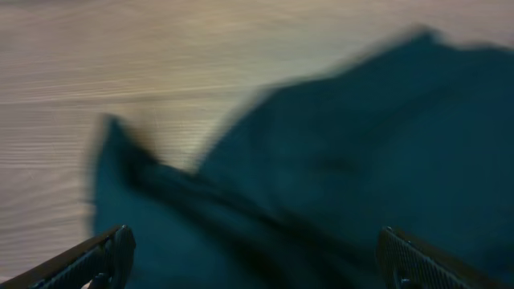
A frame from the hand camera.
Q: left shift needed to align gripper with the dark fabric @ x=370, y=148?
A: No.
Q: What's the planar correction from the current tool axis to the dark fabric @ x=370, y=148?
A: 11.5 cm to the right, 4.2 cm down.
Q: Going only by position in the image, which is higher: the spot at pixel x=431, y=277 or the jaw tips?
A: The jaw tips.
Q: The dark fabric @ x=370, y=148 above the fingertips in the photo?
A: Yes.
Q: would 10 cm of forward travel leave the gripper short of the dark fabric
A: Yes.
